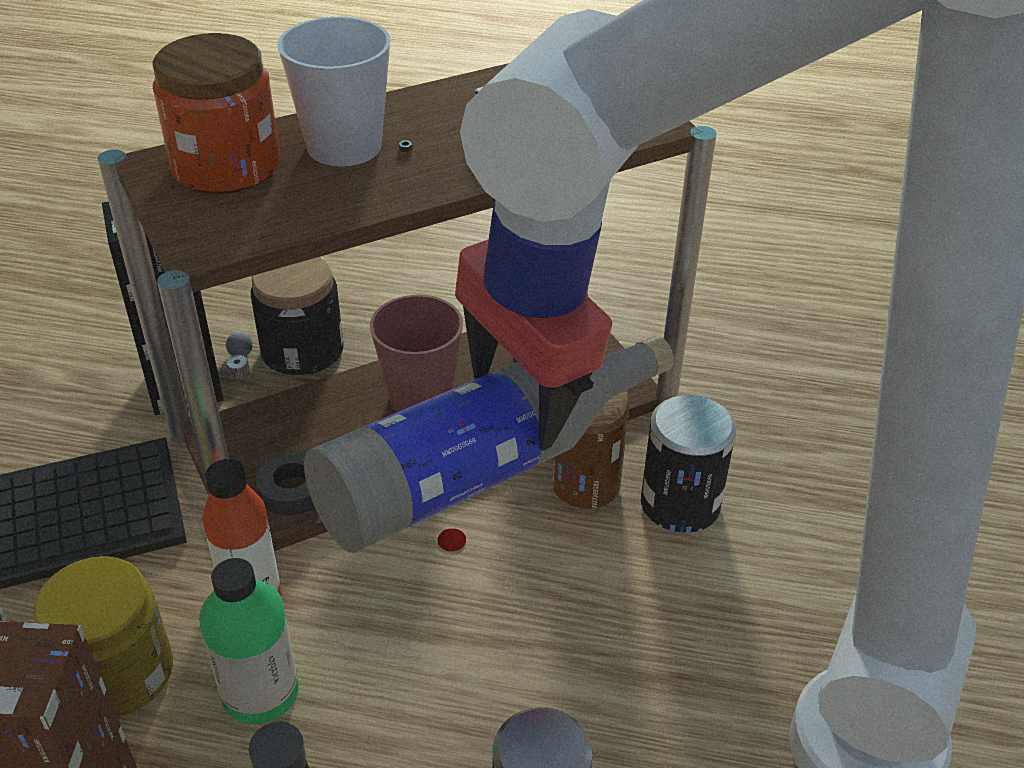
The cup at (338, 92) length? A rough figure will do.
roughly 5 inches

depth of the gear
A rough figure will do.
roughly 47 inches

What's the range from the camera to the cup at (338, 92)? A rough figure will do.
roughly 35 inches

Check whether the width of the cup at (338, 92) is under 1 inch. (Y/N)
N

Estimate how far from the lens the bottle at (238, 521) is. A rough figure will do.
roughly 36 inches

